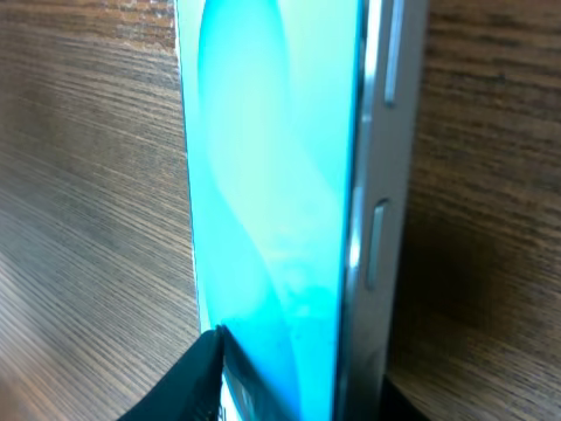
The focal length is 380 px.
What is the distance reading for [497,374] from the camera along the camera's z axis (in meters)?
0.078

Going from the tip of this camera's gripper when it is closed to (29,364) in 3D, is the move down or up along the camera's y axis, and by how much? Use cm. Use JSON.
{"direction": "down", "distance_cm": 6.2}

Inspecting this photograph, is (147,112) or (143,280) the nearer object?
(147,112)

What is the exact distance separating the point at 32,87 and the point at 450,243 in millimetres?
154

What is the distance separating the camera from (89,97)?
0.125 meters

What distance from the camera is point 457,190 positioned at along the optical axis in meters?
0.072

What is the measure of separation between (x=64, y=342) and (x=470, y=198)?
20.3cm

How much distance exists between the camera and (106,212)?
13.8 cm

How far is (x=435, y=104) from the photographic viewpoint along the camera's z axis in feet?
0.229

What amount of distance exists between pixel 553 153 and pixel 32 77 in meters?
0.164

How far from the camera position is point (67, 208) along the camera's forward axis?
15.3 centimetres

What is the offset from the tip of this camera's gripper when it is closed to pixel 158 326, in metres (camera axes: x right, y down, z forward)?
(-0.045, 0.009, 0.046)

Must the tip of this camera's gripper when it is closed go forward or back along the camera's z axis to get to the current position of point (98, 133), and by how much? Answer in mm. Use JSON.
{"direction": "forward", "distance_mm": 33}

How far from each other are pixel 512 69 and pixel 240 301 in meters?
0.065

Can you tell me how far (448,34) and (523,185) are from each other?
2.9cm

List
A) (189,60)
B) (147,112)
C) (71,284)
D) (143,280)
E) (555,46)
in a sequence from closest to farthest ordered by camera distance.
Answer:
1. (555,46)
2. (189,60)
3. (147,112)
4. (143,280)
5. (71,284)

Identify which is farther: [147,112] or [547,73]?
[147,112]

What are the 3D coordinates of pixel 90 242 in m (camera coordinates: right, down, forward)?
(-0.076, 0.013, 0.151)

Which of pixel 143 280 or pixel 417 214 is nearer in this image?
pixel 417 214

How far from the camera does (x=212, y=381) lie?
7.8 centimetres

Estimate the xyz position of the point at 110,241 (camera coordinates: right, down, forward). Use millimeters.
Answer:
(-64, 12, 142)

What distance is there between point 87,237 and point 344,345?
12.4 centimetres

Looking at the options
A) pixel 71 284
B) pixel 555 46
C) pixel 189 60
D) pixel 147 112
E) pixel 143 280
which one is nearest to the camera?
pixel 555 46

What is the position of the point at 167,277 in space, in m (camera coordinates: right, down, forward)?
(-0.039, 0.023, 0.129)

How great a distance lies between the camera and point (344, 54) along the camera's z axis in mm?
55

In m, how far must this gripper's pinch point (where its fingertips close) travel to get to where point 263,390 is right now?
0.017

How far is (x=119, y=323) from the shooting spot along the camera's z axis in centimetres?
15.6
